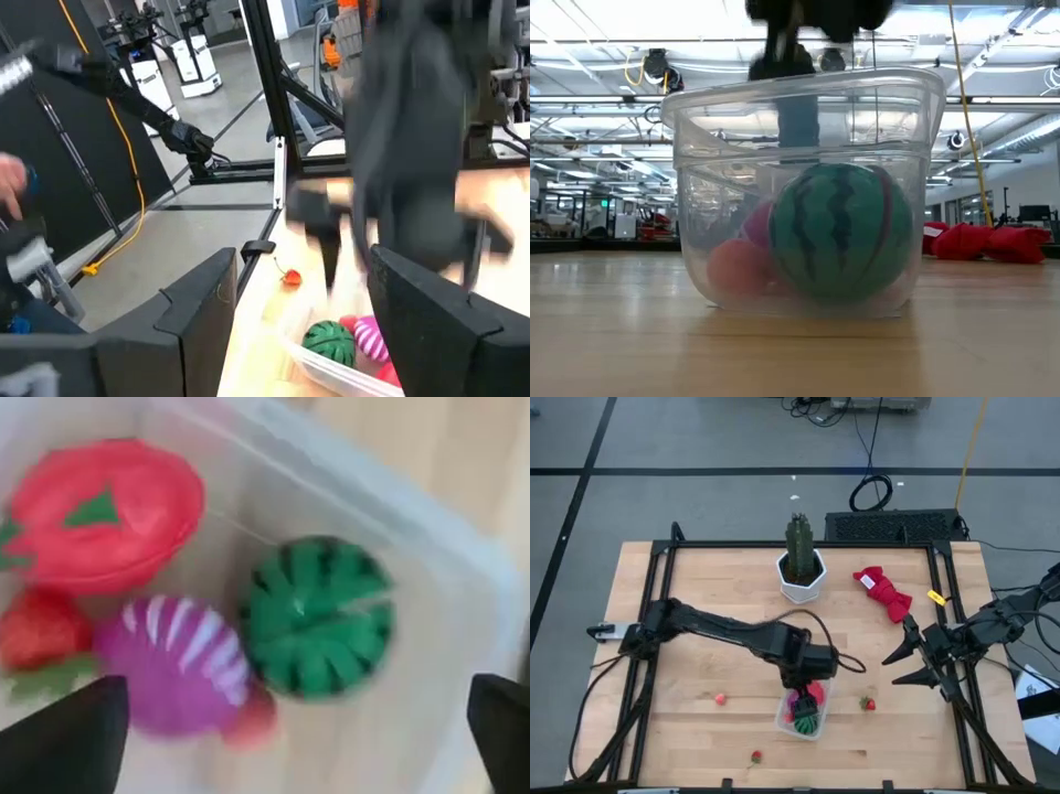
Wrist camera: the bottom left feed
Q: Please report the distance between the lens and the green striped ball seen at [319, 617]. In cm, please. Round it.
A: approximately 19 centimetres
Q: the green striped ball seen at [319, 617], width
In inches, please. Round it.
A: approximately 2 inches
